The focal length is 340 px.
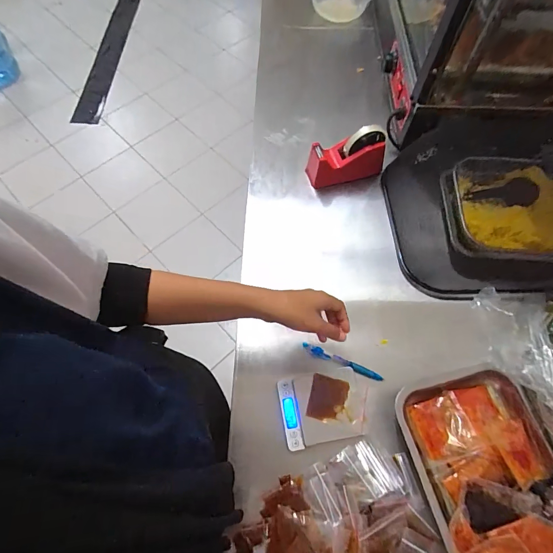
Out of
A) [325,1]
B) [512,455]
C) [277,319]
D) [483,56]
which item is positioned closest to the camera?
[277,319]

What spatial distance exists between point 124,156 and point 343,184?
146.3cm

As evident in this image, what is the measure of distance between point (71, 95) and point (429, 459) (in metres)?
2.355

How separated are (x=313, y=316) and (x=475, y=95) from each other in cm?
55.4

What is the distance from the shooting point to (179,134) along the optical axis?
5.805ft

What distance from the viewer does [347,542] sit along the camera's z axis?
447 mm

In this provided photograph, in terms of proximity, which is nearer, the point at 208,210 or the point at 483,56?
the point at 483,56

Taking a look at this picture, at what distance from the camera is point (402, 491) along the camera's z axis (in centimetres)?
45.8

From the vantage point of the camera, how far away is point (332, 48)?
38.79 inches

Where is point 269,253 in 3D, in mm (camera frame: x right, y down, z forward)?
(-15, -47, 710)

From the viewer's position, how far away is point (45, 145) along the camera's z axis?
69.71 inches

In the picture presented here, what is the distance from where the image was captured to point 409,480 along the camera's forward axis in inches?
19.24

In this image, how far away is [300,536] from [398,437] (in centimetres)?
19.6

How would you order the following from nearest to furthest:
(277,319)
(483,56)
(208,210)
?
1. (277,319)
2. (483,56)
3. (208,210)

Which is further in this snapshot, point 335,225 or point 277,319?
point 335,225

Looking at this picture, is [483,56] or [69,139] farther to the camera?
[69,139]

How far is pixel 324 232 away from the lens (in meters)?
0.673

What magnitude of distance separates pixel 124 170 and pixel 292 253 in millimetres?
1414

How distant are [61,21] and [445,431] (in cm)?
285.7

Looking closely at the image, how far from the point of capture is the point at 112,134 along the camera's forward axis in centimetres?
186.9

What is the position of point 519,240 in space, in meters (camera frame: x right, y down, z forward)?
(0.429, -0.063, 0.607)

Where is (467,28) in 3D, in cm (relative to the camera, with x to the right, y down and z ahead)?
(31.1, -40.2, 55.9)

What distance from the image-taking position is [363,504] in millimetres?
459
